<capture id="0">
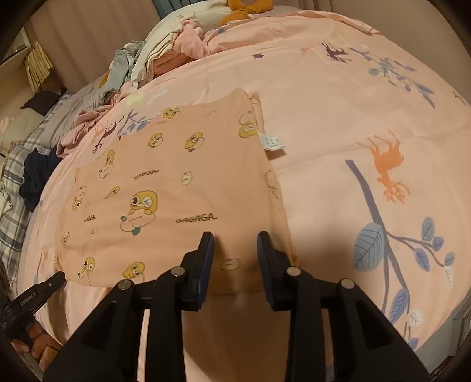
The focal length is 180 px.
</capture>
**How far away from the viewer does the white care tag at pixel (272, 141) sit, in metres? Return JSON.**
{"estimate_m": 0.160}

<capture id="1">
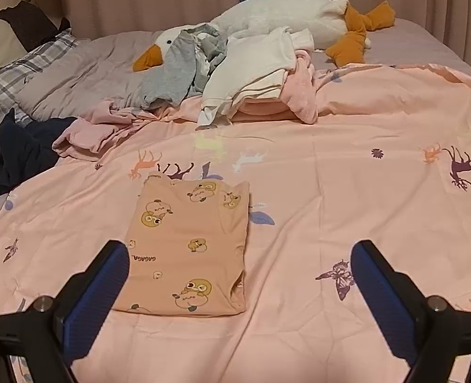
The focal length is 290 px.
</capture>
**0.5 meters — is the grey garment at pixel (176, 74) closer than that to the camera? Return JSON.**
{"estimate": false}

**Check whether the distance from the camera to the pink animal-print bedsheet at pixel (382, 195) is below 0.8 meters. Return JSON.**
{"estimate": true}

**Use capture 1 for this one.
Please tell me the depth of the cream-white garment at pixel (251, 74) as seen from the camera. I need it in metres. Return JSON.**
{"estimate_m": 0.579}

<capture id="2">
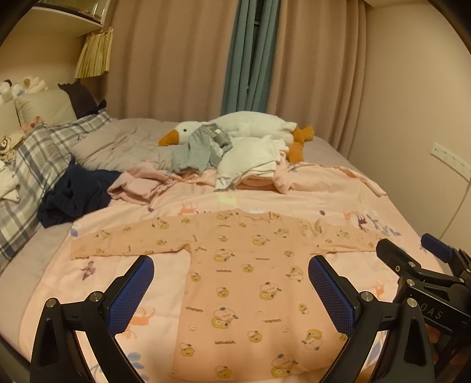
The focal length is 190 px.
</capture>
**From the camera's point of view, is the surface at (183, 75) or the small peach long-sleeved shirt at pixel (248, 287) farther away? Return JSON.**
{"estimate": "surface at (183, 75)"}

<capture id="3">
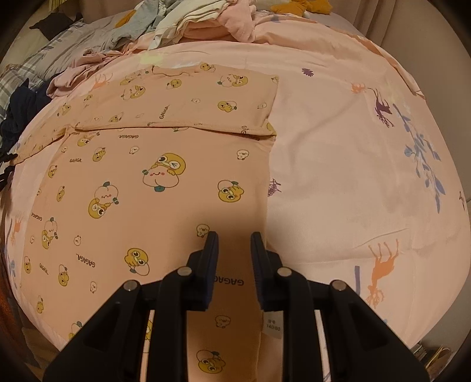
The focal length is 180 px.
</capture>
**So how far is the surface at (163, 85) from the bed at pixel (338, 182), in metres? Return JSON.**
{"estimate_m": 0.311}

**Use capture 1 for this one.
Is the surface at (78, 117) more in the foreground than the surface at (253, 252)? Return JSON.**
{"estimate": false}

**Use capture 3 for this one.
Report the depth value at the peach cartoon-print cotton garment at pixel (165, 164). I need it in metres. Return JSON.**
{"estimate_m": 0.181}

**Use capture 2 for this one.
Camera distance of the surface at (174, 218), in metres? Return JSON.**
{"estimate_m": 0.527}

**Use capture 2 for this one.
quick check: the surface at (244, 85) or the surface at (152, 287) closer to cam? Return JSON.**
{"estimate": "surface at (152, 287)"}

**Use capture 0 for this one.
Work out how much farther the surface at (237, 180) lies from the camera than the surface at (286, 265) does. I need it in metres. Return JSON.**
{"estimate_m": 0.057}

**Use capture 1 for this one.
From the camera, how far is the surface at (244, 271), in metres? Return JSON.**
{"estimate_m": 0.368}

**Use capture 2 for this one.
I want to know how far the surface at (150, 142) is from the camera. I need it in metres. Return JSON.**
{"estimate_m": 0.916}

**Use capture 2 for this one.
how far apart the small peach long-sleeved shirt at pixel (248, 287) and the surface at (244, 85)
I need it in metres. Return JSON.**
{"estimate_m": 1.372}

